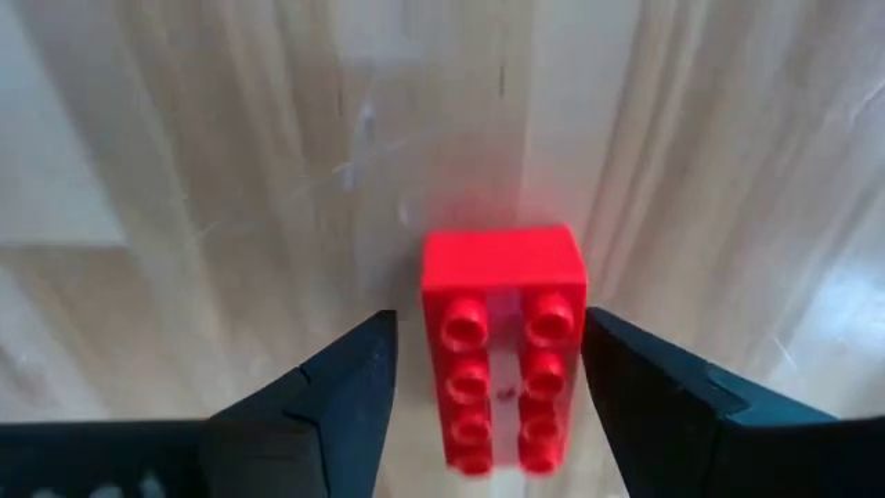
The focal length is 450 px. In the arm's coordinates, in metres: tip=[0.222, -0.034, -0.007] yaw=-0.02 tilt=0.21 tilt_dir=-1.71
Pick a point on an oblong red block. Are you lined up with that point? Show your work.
Oblong red block: pixel (501, 347)
Going straight down, the gripper lands at: (494, 327)
Gap right in the image ≈ 0.001 m
Gap up in the image ≈ 0.006 m (as if seen from straight overhead; perspective puts the point's pixel below the landing spot)
Image right, in the arm's axes = (cos(yaw), sin(yaw)) = (cos(-0.02), sin(-0.02)) = (1.000, -0.020)
Image up, in the arm's axes = (-sin(yaw), cos(yaw)) = (0.020, 1.000)
Move = gap right × image right + gap up × image up = 0.001 × (1.000, -0.020) + 0.006 × (0.020, 1.000) = (0.001, 0.006) m
Goal = tip + move = (0.222, -0.034) + (0.001, 0.006) = (0.223, -0.028) m
Distance to move = √(0.001² + 0.006²) = 0.006 m
Lined up (within 0.02 m)? 0.006 < 0.02, so yes
